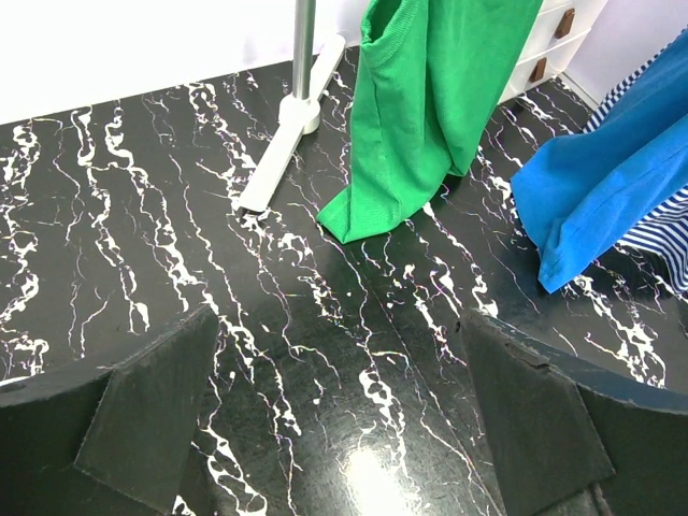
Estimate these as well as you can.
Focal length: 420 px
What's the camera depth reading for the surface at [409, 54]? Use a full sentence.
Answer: The surface at [409, 54] has a depth from the camera of 14.5 in.
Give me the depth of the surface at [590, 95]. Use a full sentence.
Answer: The surface at [590, 95] appears at a camera distance of 28.5 in.
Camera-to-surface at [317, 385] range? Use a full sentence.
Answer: In this image, the depth of the surface at [317, 385] is roughly 17.1 in.
